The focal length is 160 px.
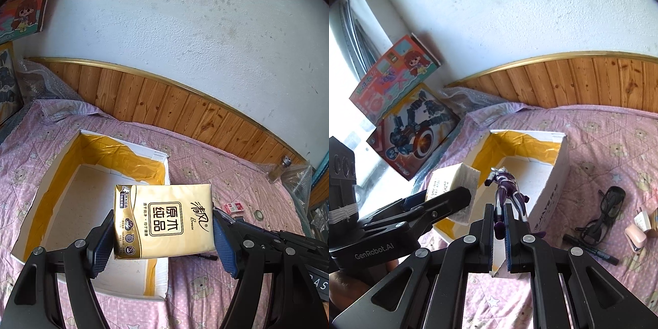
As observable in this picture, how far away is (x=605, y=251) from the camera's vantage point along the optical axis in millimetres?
210

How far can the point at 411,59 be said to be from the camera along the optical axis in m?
0.608

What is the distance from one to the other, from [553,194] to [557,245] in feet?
0.357

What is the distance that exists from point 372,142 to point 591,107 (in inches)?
39.64

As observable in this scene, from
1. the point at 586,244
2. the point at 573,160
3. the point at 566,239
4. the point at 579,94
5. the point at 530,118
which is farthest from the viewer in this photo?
the point at 530,118

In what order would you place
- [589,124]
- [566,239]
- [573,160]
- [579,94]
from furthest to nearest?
1. [579,94]
2. [589,124]
3. [573,160]
4. [566,239]

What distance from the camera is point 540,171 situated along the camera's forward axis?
1.389ft

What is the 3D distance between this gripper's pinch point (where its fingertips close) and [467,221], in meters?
0.031

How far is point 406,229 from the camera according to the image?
78mm

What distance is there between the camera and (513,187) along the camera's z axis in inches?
5.82

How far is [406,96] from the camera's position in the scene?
0.679m

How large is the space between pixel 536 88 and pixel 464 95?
362 millimetres

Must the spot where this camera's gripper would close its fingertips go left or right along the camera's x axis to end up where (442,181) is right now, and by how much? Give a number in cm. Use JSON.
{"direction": "left", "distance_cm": 5.4}

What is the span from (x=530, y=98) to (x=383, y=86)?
0.760m

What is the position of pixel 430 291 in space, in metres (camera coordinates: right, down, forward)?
(-0.030, 0.059, 0.050)

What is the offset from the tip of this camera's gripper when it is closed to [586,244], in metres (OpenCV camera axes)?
(0.174, 0.113, 0.104)

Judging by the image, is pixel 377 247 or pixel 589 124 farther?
pixel 589 124

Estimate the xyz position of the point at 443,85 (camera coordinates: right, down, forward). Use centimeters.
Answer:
(-31.5, -50.0, 86.1)

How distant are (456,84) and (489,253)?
92.3 centimetres

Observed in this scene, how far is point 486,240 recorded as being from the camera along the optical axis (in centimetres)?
7.7

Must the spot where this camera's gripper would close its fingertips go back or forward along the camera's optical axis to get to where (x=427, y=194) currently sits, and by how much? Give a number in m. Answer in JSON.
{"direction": "forward", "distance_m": 0.042}

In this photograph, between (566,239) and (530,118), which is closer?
(566,239)

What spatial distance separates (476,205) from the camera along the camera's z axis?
0.442 meters

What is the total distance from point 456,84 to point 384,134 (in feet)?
1.602

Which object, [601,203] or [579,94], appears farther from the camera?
[579,94]

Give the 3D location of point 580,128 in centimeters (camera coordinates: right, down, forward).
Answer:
(29.4, -12.5, 46.2)

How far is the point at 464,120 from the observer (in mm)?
784
